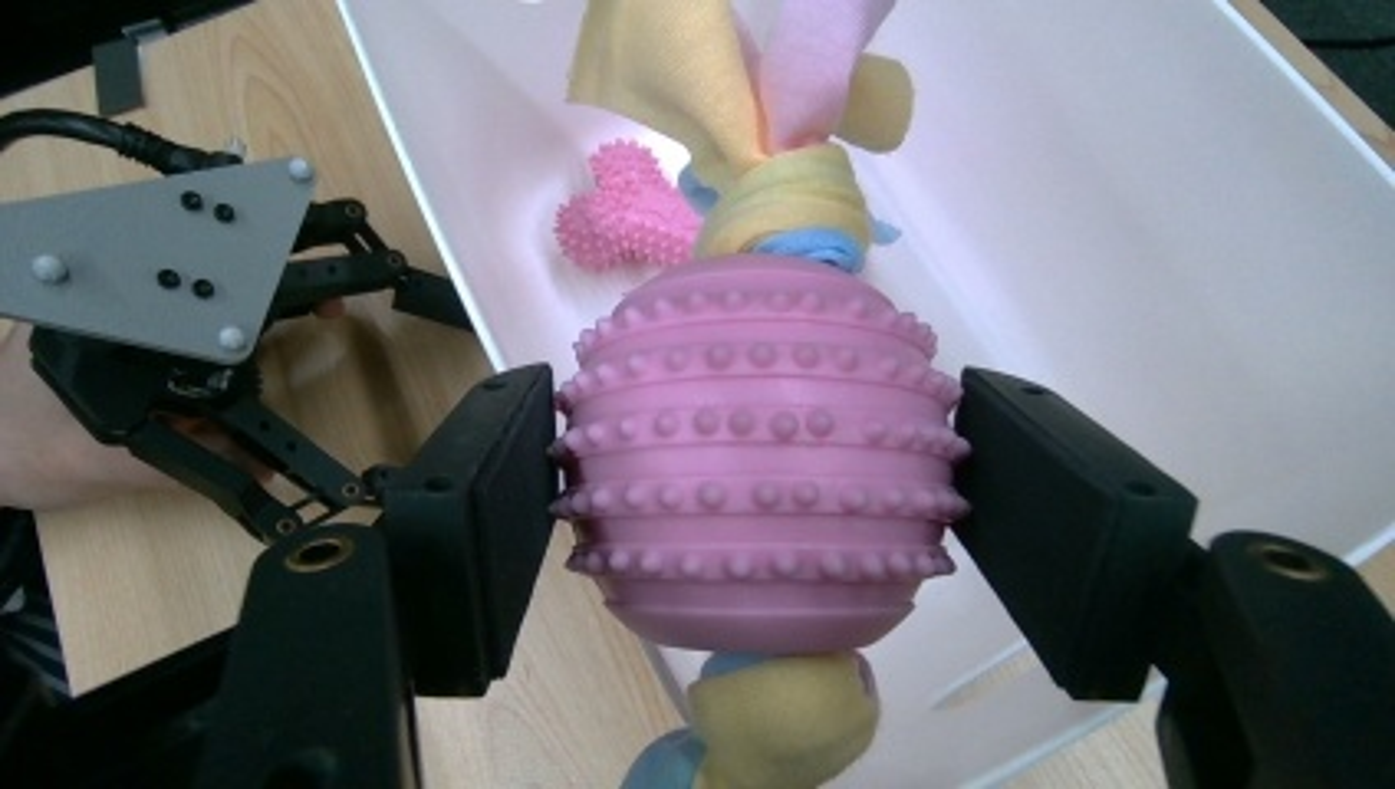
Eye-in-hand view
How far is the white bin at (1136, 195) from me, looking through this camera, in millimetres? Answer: 207 millimetres
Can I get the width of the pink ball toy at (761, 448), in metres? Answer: 0.050 metres
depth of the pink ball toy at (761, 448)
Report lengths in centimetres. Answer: 7.7 centimetres
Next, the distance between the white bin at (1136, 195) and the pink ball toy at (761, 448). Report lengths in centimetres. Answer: 18.9 centimetres
